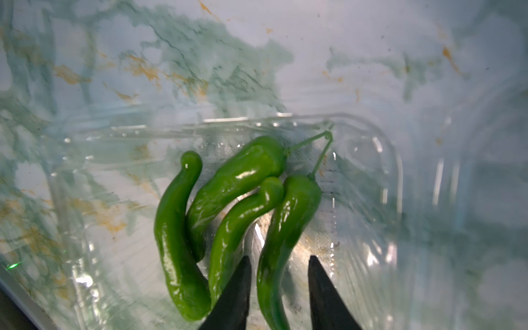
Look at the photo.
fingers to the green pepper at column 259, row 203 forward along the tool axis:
1.3 centimeters
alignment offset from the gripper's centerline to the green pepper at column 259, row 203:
0.7 centimeters to the left and 2.8 centimeters up
